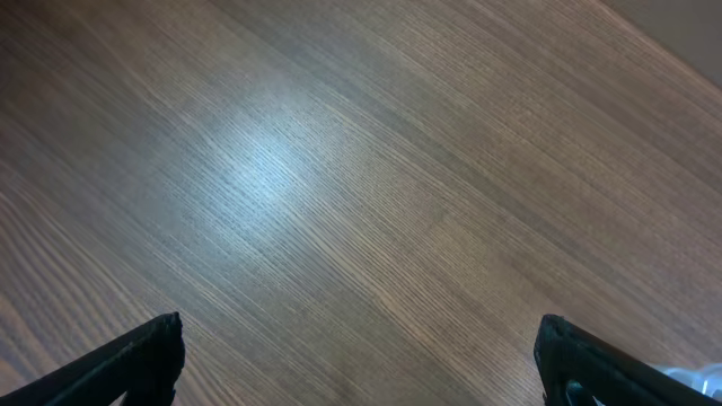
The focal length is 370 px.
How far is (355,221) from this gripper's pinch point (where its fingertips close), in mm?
217

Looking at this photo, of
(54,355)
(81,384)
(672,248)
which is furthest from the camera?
(672,248)

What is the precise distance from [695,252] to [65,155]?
0.556 m

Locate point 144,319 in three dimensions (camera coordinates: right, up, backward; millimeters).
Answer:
(-170, -90, -284)

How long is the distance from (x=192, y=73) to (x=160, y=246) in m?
0.159

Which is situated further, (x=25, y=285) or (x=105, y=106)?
(x=105, y=106)

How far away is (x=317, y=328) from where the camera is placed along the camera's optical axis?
0.951 ft

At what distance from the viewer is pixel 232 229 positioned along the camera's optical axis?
0.304 metres

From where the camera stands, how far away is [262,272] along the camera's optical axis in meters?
0.297

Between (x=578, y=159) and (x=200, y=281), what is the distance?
1.141 feet

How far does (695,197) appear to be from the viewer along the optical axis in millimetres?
334

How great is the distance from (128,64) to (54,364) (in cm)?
25.6

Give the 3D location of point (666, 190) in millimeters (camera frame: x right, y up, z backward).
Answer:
(280, 13, -334)

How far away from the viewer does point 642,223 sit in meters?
0.325

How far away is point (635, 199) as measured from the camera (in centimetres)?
33.0

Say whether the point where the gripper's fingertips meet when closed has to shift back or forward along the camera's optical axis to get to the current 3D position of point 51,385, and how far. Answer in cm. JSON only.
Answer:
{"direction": "back", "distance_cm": 3.5}

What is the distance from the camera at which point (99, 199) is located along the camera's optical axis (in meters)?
0.303

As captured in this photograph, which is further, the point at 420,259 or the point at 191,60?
the point at 191,60

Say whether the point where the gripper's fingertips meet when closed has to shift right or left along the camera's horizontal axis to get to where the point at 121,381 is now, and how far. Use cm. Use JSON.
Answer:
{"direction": "left", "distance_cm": 4.7}

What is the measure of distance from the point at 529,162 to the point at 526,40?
13.0cm

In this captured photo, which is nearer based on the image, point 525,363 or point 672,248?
point 525,363

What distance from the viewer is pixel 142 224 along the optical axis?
0.300 m

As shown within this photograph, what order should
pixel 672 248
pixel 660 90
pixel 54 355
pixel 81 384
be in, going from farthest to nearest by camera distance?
pixel 660 90 → pixel 672 248 → pixel 54 355 → pixel 81 384

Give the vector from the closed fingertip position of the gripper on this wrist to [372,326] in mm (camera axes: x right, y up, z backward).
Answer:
(9, -64, -197)

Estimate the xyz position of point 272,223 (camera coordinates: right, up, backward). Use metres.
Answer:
(-0.075, -0.016, -0.307)

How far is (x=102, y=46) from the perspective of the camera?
1.099 feet

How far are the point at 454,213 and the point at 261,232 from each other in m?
0.165
